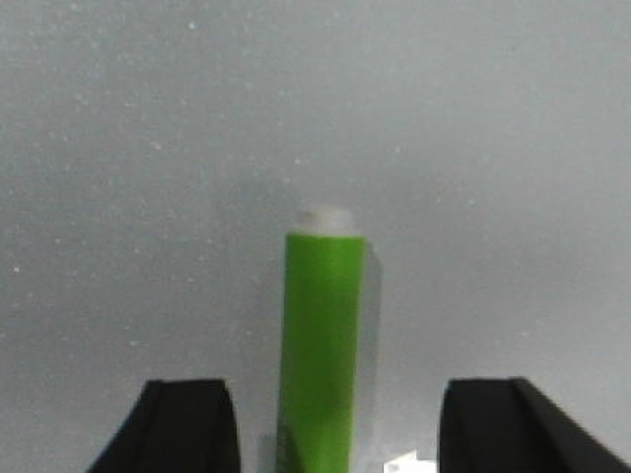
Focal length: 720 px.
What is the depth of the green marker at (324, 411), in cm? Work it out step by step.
Physical size: about 1.5 cm
Endpoints: (279, 409), (354, 413)
Size in pixels = sqrt((354 - 279)^2 + (413 - 409)^2) = 75 px
Distance from the camera = focal length * physical size / size in pixels = 720 * 1.5 / 75 = 14.4 cm
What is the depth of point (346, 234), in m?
0.156
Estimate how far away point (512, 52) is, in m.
0.156
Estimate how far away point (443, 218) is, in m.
0.156
